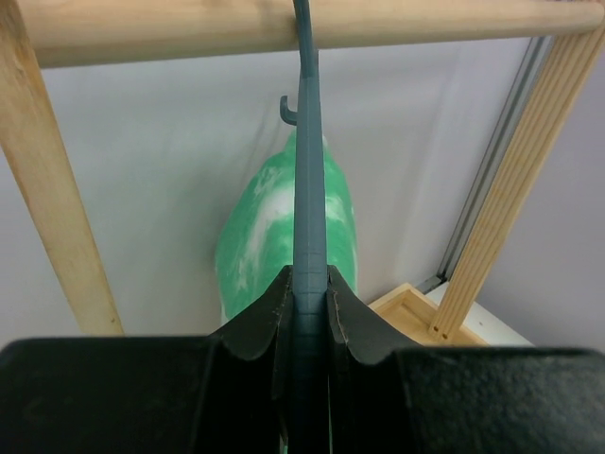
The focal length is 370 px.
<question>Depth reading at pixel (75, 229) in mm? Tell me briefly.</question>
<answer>About 143 mm.</answer>
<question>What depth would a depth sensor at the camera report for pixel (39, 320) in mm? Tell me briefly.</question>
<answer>About 336 mm from the camera.</answer>
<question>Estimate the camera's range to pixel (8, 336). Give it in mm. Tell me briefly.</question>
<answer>It's about 325 mm away.</answer>
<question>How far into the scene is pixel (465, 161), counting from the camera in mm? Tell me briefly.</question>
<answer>Depth: 693 mm.</answer>
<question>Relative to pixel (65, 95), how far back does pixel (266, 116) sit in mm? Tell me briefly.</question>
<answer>That's about 113 mm.</answer>
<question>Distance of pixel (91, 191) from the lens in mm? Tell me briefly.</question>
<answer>Roughly 306 mm.</answer>
